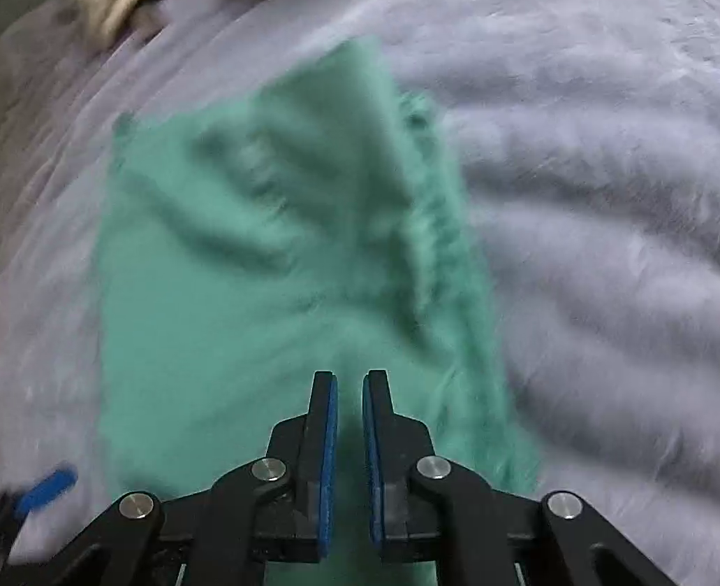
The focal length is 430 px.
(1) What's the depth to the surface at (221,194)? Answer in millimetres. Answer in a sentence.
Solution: The surface at (221,194) appears at a camera distance of 219 millimetres.
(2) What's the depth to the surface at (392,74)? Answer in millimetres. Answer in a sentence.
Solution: The surface at (392,74) appears at a camera distance of 216 millimetres.
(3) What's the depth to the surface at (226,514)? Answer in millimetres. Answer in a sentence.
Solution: The surface at (226,514) appears at a camera distance of 66 millimetres.
